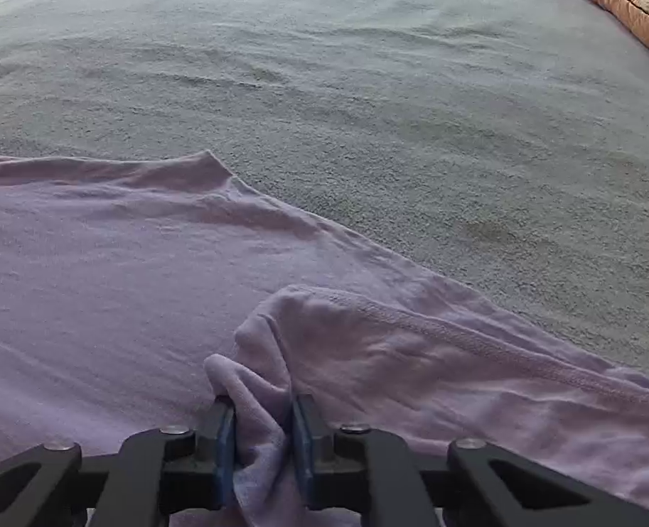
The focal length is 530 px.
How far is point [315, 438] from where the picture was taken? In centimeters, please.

Depth: 10.2 cm.

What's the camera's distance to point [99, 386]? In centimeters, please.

Maybe 16.1 cm.

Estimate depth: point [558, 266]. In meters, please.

I'd say 0.239 m.

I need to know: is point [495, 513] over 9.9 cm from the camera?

no

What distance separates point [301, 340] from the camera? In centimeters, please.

It's about 16.0 cm away.

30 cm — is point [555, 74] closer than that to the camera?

no

